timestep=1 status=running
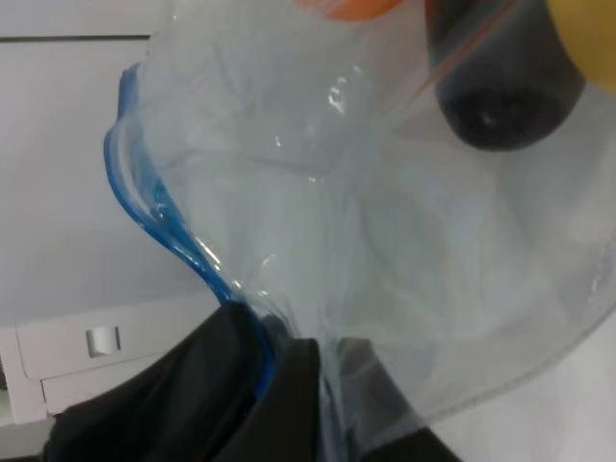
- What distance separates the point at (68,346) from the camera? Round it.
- 55 inches
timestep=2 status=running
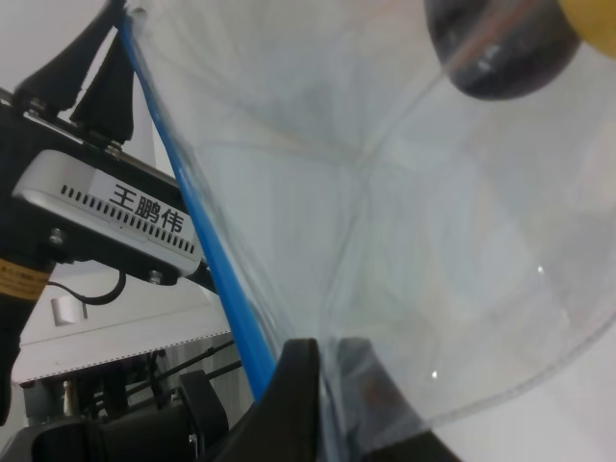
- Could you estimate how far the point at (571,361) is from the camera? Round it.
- 9 inches
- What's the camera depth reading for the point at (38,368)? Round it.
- 59 inches
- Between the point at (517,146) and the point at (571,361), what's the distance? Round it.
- 3 inches
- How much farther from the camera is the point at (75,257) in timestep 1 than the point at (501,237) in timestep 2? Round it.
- 26 inches
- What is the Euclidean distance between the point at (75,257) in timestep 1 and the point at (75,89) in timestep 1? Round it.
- 12 inches
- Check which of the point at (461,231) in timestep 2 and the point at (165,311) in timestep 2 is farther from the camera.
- the point at (165,311) in timestep 2
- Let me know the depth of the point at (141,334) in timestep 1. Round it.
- 56 inches
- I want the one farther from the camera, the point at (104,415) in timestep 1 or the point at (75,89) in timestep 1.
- the point at (75,89) in timestep 1
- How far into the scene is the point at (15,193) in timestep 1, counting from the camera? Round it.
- 32 inches
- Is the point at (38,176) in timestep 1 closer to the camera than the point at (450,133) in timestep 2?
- no
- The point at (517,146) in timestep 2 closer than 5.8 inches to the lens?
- no
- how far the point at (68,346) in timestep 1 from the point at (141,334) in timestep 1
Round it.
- 6 inches
